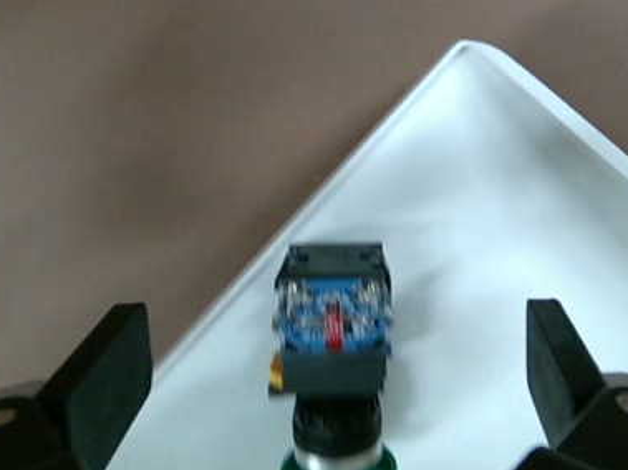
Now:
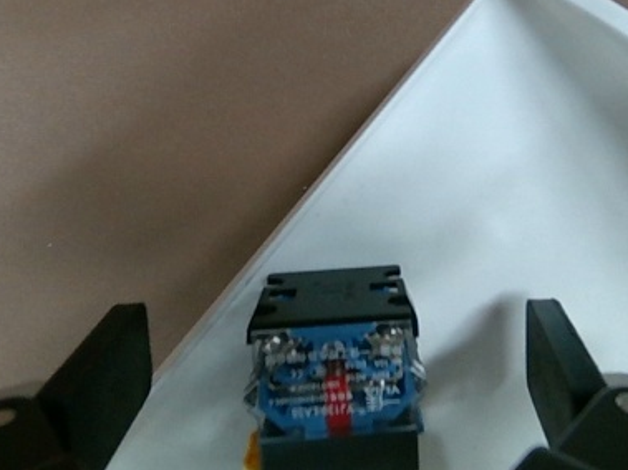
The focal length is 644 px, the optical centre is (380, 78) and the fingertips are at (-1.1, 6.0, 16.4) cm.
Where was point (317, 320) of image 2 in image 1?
[322, 276]
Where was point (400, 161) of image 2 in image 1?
[386, 168]
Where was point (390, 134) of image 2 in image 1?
[378, 151]
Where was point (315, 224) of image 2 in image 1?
[323, 210]
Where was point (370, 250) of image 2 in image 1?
[362, 230]
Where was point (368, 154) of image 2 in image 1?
[362, 165]
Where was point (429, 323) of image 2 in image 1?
[399, 281]
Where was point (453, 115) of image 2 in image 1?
[425, 141]
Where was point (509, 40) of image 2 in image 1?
[467, 91]
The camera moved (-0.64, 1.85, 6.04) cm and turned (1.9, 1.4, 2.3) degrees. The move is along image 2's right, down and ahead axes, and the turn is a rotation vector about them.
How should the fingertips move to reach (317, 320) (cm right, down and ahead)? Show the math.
In image 1: (322, 276)
Lens distortion: small, but there's too little parallax to triangulate reliably
Estimated depth ≈ 13.2 cm
Right of the camera = (x - centre x) × depth / focal length = (317 - 380) × 13.2 / 644 = -1.3 cm
Down from the camera = (y - centre y) × depth / focal length = (320 - 78) × 13.2 / 644 = 5.0 cm
Offset = (right, down, depth) - fingertips = (-1.3, 5.0, 13.2) - (-1.1, 6.0, 16.4) = (-0.2, -1.0, -3.2) cm
Would the fingertips close on that exact spot? maybe
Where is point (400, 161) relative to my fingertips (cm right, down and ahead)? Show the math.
In image 1: (386, 168)
Lens distortion: small
Without the rotation = (386, 168) rotated by (-1.9, -1.4, -2.3) degrees = (374, 190)
Parallax in y = 190 - 161 = 29 px
Pixels from centre = 190 - 78 = 112 px
Depth = (focal length × move down - pixels from centre × move ahead) / parallax = (644 × 1.85 - 112 × 6.04) / 29 = (1191.4 - 676.48) / 29 = 514.92 / 29 = 17.8 cm
Right of the camera = (x - centre x) × depth / focal length = (400 - 380) × 17.8 / 644 = 0.6 cm
Down from the camera = (y - centre y) × depth / focal length = (161 - 78) × 17.8 / 644 = 2.3 cm
Offset = (right, down, depth) - fingertips = (0.6, 2.3, 17.8) - (-1.1, 6.0, 16.4) = (1.7, -3.7, 1.4) cm
Would the fingertips close on that exact spot? no
